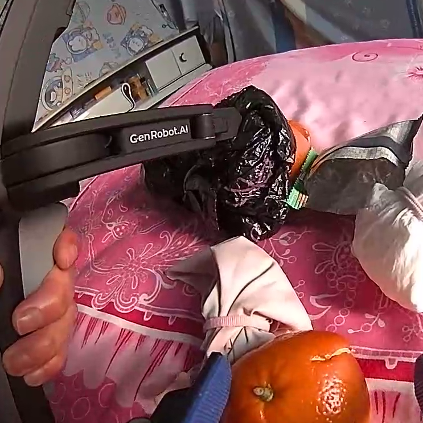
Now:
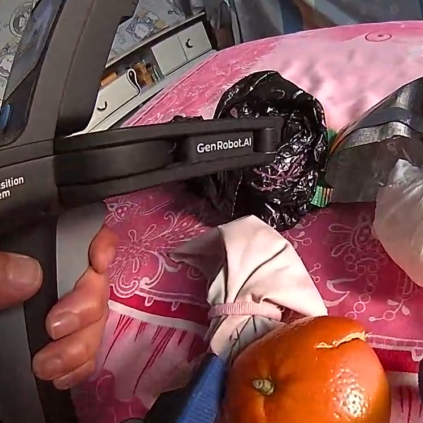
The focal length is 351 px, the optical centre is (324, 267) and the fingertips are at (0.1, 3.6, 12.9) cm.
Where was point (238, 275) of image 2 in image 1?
[230, 291]
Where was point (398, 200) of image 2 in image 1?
[373, 222]
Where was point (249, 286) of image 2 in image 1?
[240, 301]
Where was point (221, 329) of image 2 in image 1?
[216, 340]
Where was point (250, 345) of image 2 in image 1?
[244, 355]
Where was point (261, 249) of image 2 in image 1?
[250, 267]
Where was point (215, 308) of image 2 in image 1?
[210, 321]
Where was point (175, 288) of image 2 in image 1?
[172, 304]
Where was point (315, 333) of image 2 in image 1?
[308, 346]
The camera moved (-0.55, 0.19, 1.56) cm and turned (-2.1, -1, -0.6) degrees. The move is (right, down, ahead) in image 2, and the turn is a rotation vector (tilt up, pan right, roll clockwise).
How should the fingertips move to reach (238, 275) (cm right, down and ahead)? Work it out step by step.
In image 1: (230, 291)
Lens distortion: small
Corrected for the turn = (230, 291) rotated by (2.1, 1, 0.6) degrees = (237, 277)
Shift in y = 277 − 275 = 2 px, too small to triangulate
Depth ≈ 13.5 cm
Right of the camera = (x − centre x) × depth / focal length = (238 − 324) × 13.5 / 351 = -3.3 cm
Down from the camera = (y − centre y) × depth / focal length = (275 − 267) × 13.5 / 351 = 0.3 cm
Offset = (right, down, depth) − fingertips = (-3.3, 0.3, 13.5) − (0.1, 3.6, 12.9) = (-3.4, -3.3, 0.6) cm
Between the fingers? no
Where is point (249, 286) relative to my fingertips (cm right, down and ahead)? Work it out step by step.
In image 1: (240, 301)
Lens distortion: small
Corrected for the turn = (240, 301) rotated by (2.1, 1, 0.6) degrees = (246, 287)
Shift in x = 246 − 249 = -3 px, too small to triangulate
Depth ≈ 13.3 cm
Right of the camera = (x − centre x) × depth / focal length = (249 − 324) × 13.3 / 351 = -2.8 cm
Down from the camera = (y − centre y) × depth / focal length = (286 − 267) × 13.3 / 351 = 0.7 cm
Offset = (right, down, depth) − fingertips = (-2.8, 0.7, 13.3) − (0.1, 3.6, 12.9) = (-2.9, -2.9, 0.4) cm
Between the fingers? no
